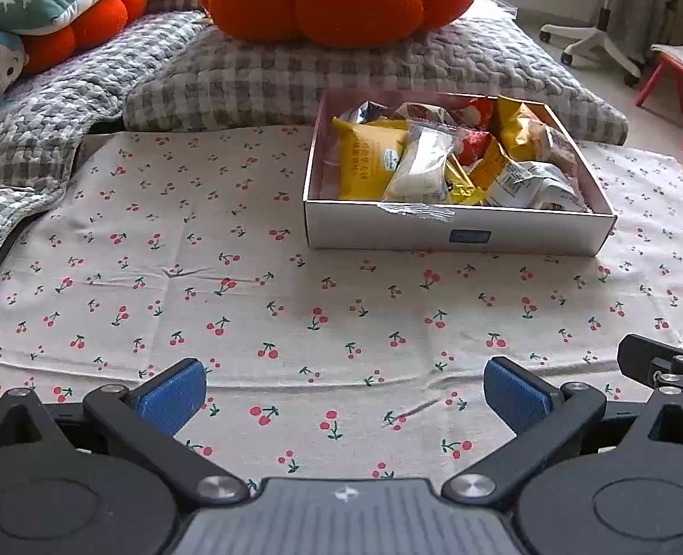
> Not the pixel distance, the real one: how far is the yellow packet near (368,160) from the cherry-print cloth near (233,285) in cm? Number only.
14.4
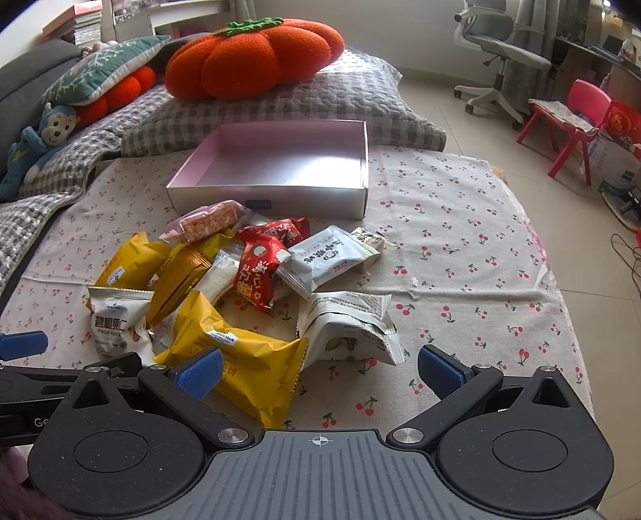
> Not the pixel distance, the real one: how far is the white crumpled packet near (353,324) from the grey-white packet near (329,256) in cm? Number only.
7.8
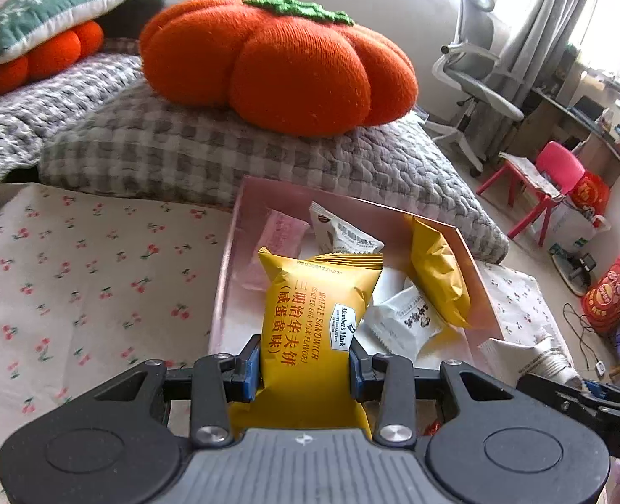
> Not the pixel distance, the real one: how far is the cherry-print cloth near (74,278) from the yellow waffle sandwich packet near (314,320) in cm? Number only.
22.0
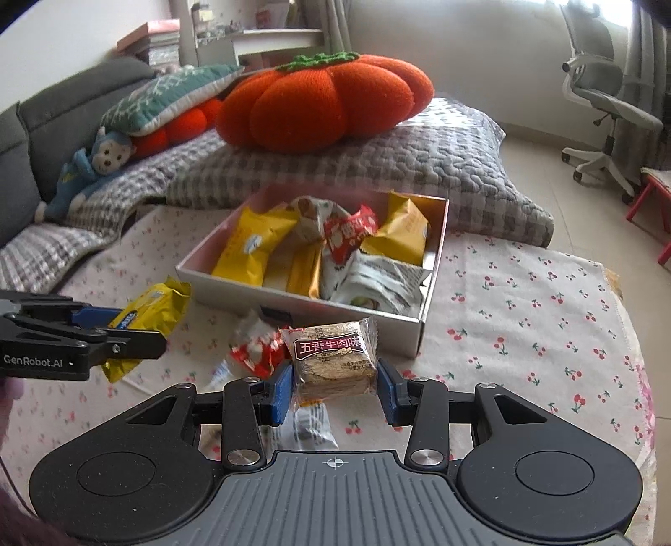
> Not the pixel distance, the real one: how far is the monkey toy near (90,168) from the brown beef-flavour snack pack near (331,361) in cm? Number only.
79.5
